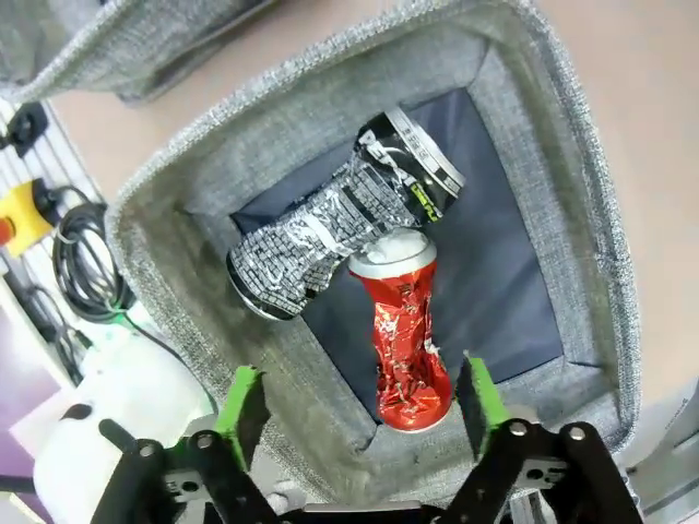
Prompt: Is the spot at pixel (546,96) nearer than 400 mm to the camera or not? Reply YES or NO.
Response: YES

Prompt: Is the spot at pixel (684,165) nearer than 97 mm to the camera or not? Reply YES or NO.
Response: NO

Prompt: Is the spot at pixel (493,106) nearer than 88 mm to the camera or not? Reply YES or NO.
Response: NO

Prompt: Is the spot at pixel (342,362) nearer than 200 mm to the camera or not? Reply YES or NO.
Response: NO

